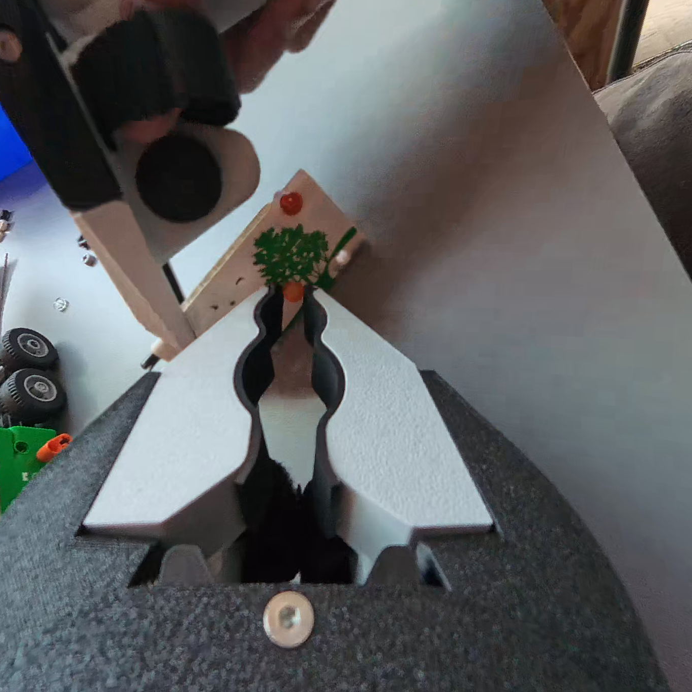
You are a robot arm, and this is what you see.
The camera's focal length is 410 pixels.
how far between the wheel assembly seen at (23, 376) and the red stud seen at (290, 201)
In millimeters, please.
178
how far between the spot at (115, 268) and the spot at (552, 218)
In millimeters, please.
144
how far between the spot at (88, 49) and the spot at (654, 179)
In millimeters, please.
321
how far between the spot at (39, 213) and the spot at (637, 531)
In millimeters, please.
395
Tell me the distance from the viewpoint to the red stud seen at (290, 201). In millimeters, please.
144
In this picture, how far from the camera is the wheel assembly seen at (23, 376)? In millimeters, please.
200
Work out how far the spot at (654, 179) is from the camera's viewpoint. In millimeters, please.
283
